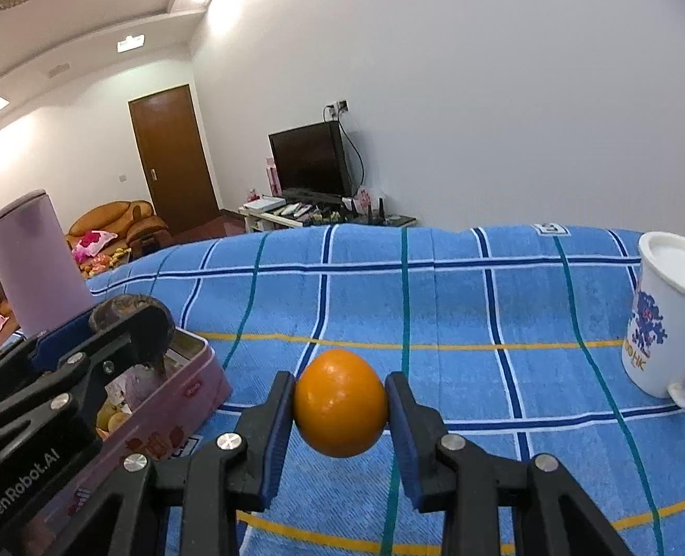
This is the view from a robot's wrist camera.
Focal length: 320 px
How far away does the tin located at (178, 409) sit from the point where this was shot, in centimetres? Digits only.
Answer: 18.5
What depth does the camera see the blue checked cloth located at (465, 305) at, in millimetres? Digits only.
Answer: 260
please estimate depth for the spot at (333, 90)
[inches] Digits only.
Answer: 64.4
